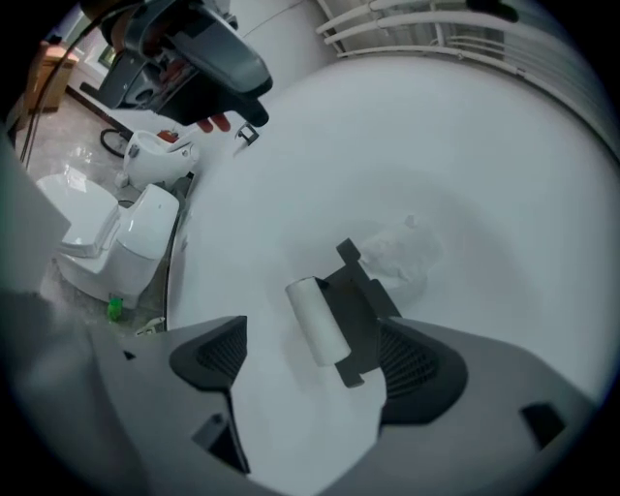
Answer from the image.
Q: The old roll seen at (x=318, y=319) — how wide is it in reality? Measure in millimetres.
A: Approximately 37mm
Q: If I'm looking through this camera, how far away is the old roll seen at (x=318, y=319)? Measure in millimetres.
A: Approximately 146mm
